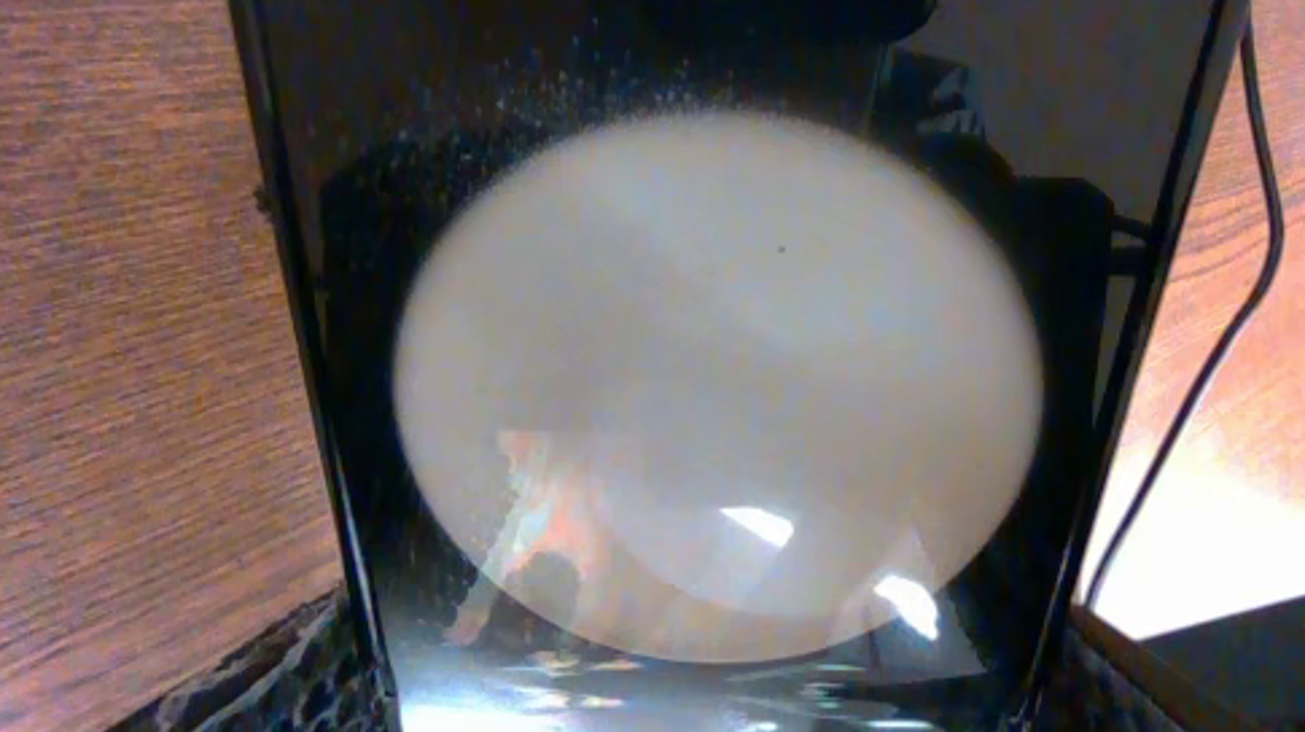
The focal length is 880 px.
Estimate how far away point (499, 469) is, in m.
0.080
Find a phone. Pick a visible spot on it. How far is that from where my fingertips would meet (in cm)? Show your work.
Where the fingertips would meet: at (712, 648), depth ≈ 9.5 cm
Phone: at (625, 55), depth ≈ 6.6 cm
Ahead = object depth - fingertip depth = 6.6 - 9.5 = -2.9 cm
Right of the fingertips ≈ -0.6 cm
Down from the fingertips ≈ -5.5 cm
Distance = sqrt(ahead^2 + right^2 + down^2) = sqrt((-2.9)^2 + (-0.6)^2 + (-5.5)^2) = 6.2 cm
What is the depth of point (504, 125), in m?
0.068
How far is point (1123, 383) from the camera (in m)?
0.078
